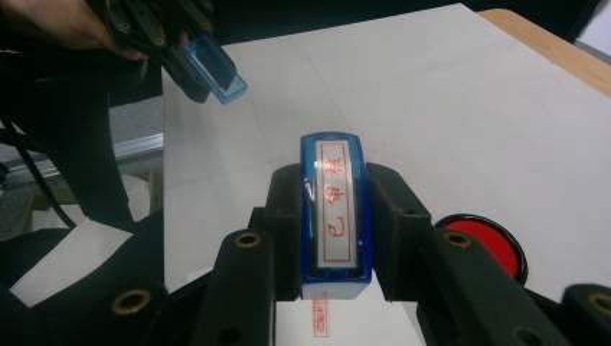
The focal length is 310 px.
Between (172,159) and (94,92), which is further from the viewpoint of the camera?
(94,92)

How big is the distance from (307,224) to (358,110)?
0.294 meters

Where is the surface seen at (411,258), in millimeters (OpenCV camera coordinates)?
(26, 21, 76)

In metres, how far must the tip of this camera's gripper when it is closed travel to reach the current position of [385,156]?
0.215

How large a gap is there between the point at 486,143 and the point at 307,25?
0.435m

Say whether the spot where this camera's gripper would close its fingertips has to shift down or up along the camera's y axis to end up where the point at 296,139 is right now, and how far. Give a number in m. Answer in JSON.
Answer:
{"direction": "up", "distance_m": 0.045}

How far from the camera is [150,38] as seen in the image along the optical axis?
0.701 feet

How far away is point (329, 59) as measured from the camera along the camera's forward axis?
428 millimetres

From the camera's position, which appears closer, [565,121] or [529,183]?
[529,183]

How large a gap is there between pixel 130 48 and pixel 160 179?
1.017 meters

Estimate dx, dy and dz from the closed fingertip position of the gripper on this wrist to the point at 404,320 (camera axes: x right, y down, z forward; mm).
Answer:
(60, 93, 102)

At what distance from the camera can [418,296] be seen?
0.078m

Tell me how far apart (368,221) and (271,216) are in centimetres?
2.9

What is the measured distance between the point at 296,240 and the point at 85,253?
0.293m

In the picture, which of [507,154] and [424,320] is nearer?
[424,320]

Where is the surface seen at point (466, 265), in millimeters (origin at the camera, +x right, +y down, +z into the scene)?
(32, 18, 62)

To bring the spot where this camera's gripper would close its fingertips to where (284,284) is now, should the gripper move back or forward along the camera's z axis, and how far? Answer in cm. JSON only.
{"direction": "back", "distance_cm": 3.4}

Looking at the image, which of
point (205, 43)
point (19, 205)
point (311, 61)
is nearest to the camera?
point (205, 43)

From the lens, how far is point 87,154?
400mm

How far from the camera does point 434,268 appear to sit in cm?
6.7

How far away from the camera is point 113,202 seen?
468mm

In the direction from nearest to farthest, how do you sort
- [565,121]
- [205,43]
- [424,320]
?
[424,320], [205,43], [565,121]

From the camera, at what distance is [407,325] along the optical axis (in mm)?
212

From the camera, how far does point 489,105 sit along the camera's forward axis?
1.165 ft

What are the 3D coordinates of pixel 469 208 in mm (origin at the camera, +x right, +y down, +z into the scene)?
(143, 30, 270)

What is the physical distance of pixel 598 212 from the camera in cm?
26.2

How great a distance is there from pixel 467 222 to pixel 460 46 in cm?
30.2
